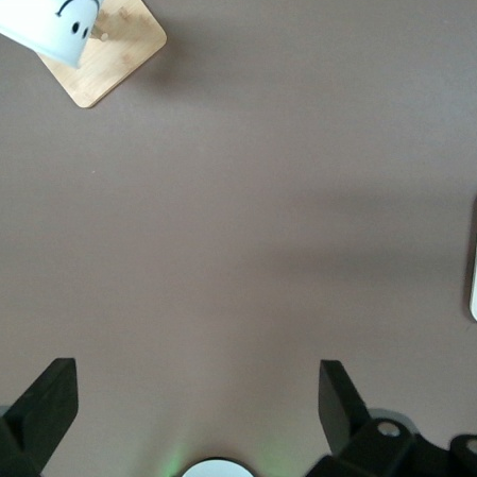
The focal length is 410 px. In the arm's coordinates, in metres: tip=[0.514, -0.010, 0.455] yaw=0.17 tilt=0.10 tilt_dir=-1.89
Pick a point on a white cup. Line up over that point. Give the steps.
White cup: pixel (45, 10)
Going straight down, the gripper lands at: (231, 214)
Gap right in the image ~ -0.118 m
Gap up in the image ~ 0.193 m
Image right, in the arm's axes = (cos(yaw), sin(yaw)) = (cos(0.17), sin(0.17)) = (0.986, 0.169)
Image up, in the arm's axes = (-sin(yaw), cos(yaw)) = (-0.169, 0.986)
Move = gap right * image right + gap up * image up = -0.118 * (0.986, 0.169) + 0.193 * (-0.169, 0.986) = (-0.149, 0.170) m
Goal = tip + move = (0.514, -0.010) + (-0.149, 0.170) = (0.365, 0.160) m
Distance to move = sqrt((-0.149)**2 + 0.170**2) = 0.226 m
Lined up before moving (within 0.02 m)? 0.226 >= 0.02, so no
